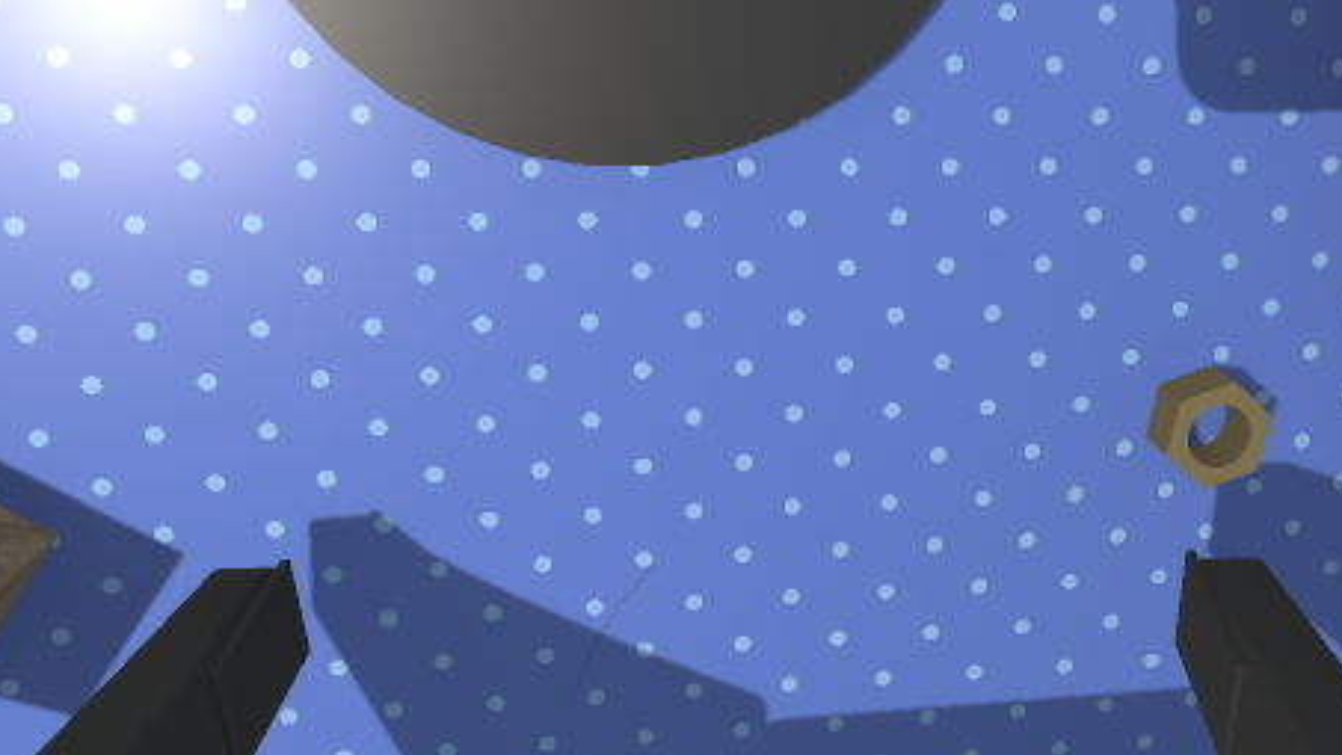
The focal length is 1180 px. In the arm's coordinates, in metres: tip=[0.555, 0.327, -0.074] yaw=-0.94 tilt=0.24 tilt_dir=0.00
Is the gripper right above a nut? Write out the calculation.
Nut: at (1224, 445)
Where the gripper would land: (727, 520)
Gap right in the image ≈ 0.066 m
Gap up in the image ≈ 0.007 m
Image right, in the arm's axes = (cos(yaw), sin(yaw)) = (cos(-0.94), sin(-0.94)) = (0.590, -0.808)
Image up, in the arm's axes = (-sin(yaw), cos(yaw)) = (0.808, 0.590)
Move = gap right × image right + gap up × image up = 0.066 × (0.590, -0.808) + 0.007 × (0.808, 0.590) = (0.045, -0.049) m
Target = tip + move = (0.555, 0.327) + (0.045, -0.049) = (0.600, 0.278) m
Distance to move = √(0.045² + (-0.049)²) = 0.067 m
Lined up (within 0.02 m)? 0.067 ≥ 0.02, so no
